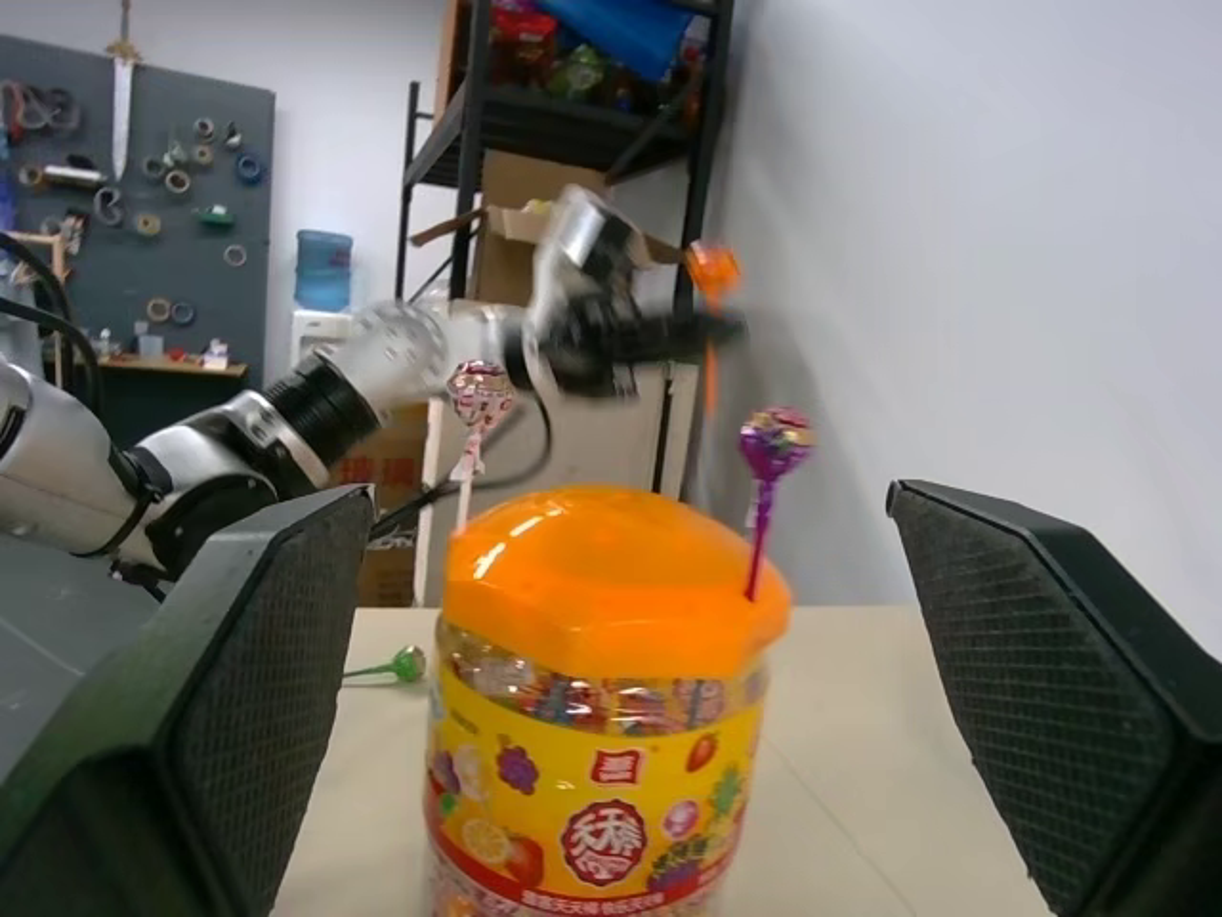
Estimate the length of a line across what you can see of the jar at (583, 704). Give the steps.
Actual size ≈ 13.5 cm
Edge pixels: (430, 696), (761, 715)
Size in the image = √((761 − 430)² + (715 − 696)²) = 332 px
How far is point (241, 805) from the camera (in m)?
0.064
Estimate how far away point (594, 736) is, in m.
0.270
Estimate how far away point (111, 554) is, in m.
0.352
